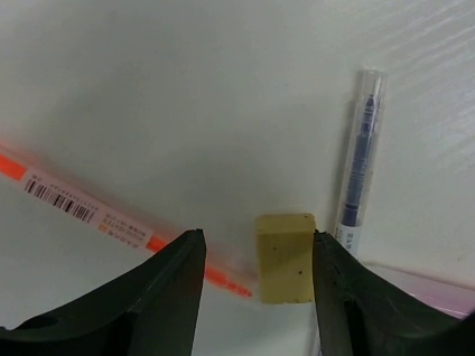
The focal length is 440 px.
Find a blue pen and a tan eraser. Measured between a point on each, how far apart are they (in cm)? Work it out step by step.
Blue pen: pixel (368, 113), depth: about 14.7 cm
Tan eraser: pixel (283, 235), depth: about 15.6 cm
Offset in the image plane: about 5.0 cm
Depth offset = 15.6 - 14.7 = 0.9 cm
Straight-line distance = sqrt(offset in the image plane^2 + depth offset^2) = sqrt(5.0^2 + 0.9^2) = 5.1 cm
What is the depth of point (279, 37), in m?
0.137
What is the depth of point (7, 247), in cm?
17.0
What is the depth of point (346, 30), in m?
0.137
